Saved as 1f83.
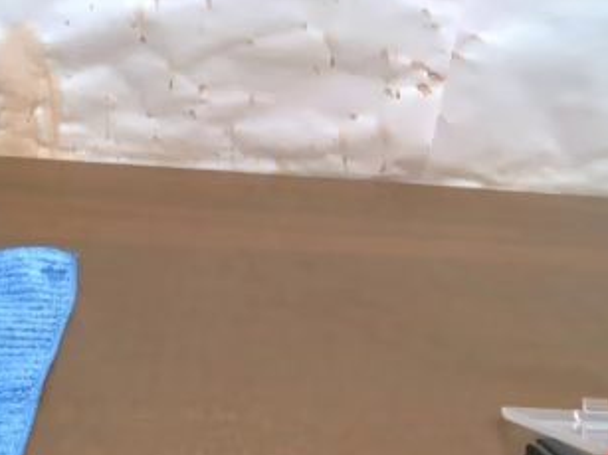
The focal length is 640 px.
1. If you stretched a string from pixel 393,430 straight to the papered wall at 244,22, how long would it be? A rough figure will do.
roughly 374 millimetres
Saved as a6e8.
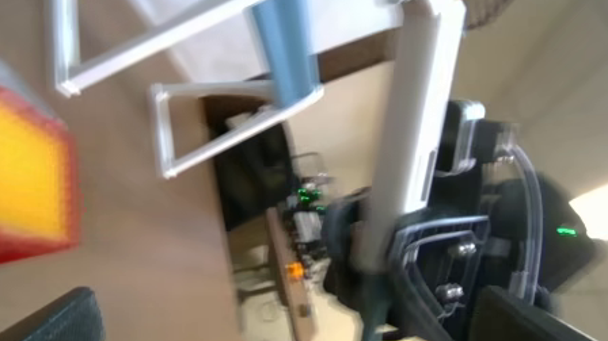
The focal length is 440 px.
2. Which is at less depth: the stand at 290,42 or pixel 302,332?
the stand at 290,42
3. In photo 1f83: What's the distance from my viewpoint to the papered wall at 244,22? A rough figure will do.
roughly 566 millimetres
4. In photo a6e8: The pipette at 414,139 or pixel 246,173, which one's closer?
the pipette at 414,139
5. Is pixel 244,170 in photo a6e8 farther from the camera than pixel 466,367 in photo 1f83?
yes
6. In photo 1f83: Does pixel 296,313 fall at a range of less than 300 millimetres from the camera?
no
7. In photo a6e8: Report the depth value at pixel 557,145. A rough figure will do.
roughly 3192 millimetres
